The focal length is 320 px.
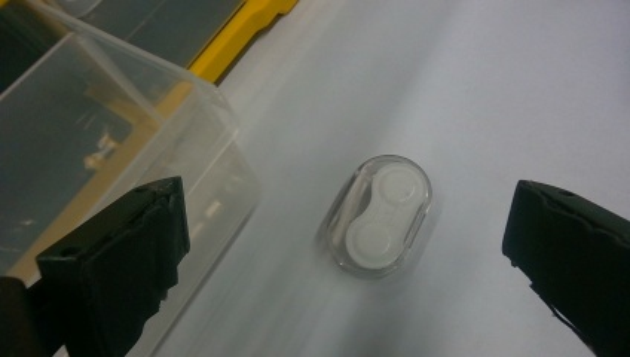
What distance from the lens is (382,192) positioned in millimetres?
161

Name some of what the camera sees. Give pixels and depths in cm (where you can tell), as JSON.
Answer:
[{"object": "clear oval case", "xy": [379, 216]}, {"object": "white worktop", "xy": [482, 89], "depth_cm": 20.0}, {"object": "pulled-out drawer", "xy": [112, 149], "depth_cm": 18.8}]

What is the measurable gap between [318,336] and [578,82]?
209 millimetres

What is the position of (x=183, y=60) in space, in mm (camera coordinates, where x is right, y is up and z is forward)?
(-84, 76, 206)

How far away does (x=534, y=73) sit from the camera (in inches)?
7.83

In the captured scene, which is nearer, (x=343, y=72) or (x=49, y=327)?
(x=49, y=327)

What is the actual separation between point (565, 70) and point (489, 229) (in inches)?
4.62

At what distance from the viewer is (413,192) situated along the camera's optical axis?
160 millimetres

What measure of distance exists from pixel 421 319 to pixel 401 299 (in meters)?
0.012

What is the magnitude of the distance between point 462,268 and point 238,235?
0.393ft

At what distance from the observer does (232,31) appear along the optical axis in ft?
0.728

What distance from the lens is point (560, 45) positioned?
0.672 feet

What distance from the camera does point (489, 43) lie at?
214 millimetres

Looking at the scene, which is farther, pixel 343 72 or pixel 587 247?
pixel 343 72

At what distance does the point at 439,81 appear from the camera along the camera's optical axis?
0.207 meters

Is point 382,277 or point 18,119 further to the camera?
point 382,277

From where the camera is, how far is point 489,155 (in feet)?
0.593

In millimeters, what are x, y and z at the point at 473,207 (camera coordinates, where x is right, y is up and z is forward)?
(84, -15, 170)
